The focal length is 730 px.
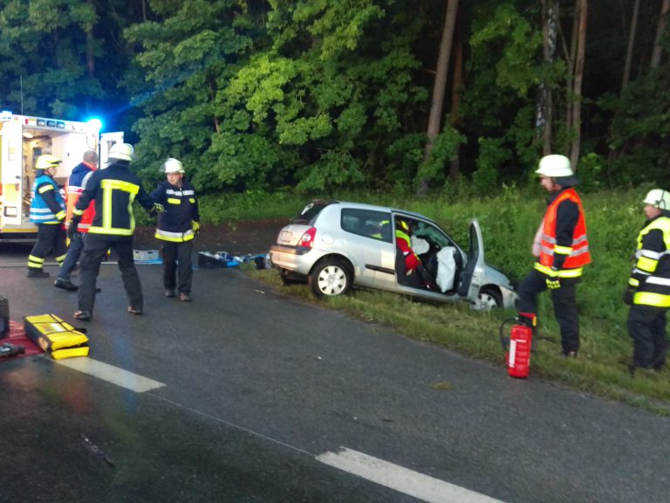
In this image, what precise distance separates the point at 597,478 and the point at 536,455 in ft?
1.41

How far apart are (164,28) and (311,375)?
56.6 feet

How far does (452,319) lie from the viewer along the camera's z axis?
9122 mm

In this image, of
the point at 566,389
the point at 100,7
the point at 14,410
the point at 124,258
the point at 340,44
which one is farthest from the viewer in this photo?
the point at 100,7

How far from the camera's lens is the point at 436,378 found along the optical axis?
21.5 ft

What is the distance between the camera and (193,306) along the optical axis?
9.24 meters

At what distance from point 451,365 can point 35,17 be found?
63.5ft

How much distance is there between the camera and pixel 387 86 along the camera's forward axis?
22.0 metres

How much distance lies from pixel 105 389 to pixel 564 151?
18724 millimetres

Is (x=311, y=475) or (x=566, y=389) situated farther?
(x=566, y=389)

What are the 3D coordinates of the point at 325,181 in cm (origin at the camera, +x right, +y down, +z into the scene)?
(-27, -209, 2162)

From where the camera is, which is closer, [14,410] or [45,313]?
[14,410]

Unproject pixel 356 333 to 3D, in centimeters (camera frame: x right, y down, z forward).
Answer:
(24, 93, 828)

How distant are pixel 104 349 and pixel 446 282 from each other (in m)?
5.30

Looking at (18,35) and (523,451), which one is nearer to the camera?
(523,451)

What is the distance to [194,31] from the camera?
2143cm

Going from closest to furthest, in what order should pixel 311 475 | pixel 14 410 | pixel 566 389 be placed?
pixel 311 475, pixel 14 410, pixel 566 389

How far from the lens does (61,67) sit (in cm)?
2328

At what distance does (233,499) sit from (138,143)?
1959cm

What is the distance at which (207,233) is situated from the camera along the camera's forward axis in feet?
61.3

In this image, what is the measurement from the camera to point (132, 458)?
175 inches

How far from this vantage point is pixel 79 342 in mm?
6577

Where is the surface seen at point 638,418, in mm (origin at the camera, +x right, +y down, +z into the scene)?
(2397, 1321, 5705)
